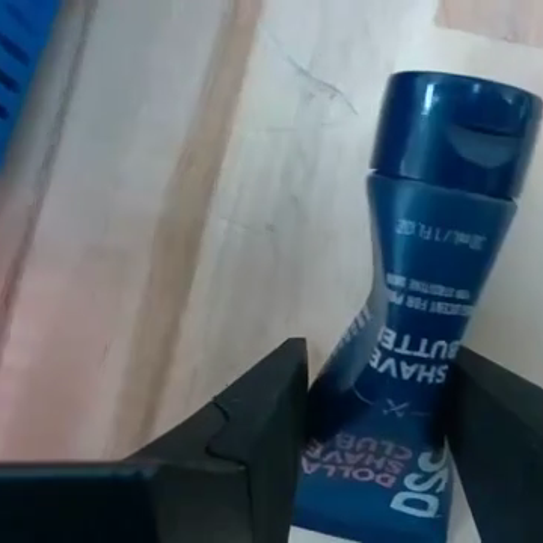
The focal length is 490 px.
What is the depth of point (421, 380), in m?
0.088
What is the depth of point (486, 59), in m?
0.121
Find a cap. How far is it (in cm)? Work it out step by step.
Pixel: (460, 121)
Edge pixels: (380, 117), (532, 147)
Size in the image = sqrt((532 - 380)^2 + (147 - 117)^2) = 155 px
Real size ≈ 2.6 cm
Depth = focal length * real size / size in the image = 490 * 2.6 / 155 = 8.2 cm
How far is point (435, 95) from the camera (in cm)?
7.9
